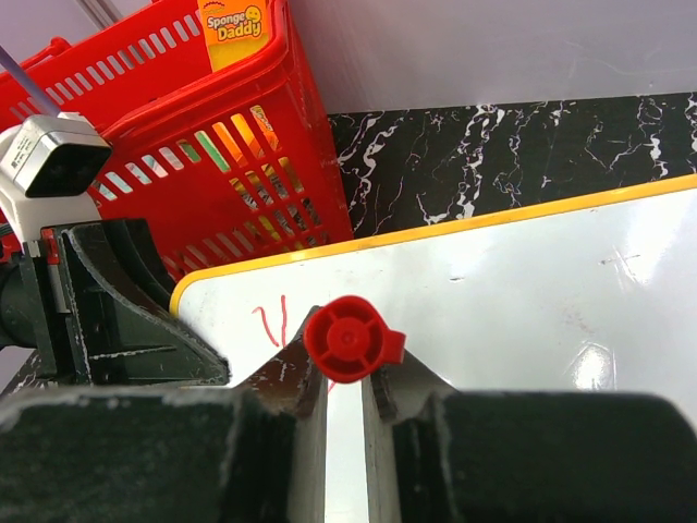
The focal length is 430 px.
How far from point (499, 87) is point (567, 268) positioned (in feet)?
1.30

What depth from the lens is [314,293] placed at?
23.0cm

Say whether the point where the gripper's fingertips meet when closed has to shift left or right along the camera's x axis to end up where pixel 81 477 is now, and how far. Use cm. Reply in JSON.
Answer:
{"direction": "left", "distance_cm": 1.8}

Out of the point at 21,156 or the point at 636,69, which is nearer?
the point at 21,156

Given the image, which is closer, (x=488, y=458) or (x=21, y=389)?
(x=488, y=458)

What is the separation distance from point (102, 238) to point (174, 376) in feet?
0.30

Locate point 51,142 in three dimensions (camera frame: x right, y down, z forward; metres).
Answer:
(-0.162, -0.067, 0.227)

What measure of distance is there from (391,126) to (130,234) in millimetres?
405

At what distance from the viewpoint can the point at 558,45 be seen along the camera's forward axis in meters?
0.45

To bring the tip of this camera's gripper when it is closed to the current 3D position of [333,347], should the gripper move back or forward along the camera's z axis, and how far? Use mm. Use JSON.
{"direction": "back", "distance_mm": 60}

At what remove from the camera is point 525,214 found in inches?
7.72

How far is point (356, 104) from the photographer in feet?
2.03

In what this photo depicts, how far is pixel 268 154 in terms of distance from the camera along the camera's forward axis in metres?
0.34

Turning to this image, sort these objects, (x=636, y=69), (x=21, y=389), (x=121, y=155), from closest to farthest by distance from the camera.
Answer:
(x=121, y=155)
(x=636, y=69)
(x=21, y=389)

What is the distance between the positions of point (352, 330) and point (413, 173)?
0.45 meters

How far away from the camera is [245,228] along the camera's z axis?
0.40 meters

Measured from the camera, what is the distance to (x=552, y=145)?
46.0 cm

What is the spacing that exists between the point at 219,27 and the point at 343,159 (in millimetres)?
213

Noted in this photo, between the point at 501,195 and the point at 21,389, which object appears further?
the point at 21,389

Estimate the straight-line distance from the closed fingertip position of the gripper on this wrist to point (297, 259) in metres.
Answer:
0.09

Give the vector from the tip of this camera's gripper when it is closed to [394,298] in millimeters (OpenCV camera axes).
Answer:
(23, -3, 66)

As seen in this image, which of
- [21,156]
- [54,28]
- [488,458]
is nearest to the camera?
[488,458]

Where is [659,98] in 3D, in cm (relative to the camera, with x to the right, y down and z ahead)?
(32.4, -17.7, 44.5)

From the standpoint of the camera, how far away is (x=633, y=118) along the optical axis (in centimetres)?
44.2

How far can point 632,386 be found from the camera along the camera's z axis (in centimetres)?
17.7

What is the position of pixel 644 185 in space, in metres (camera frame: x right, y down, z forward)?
(0.125, -0.034, 0.181)

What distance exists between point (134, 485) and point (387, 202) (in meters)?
0.48
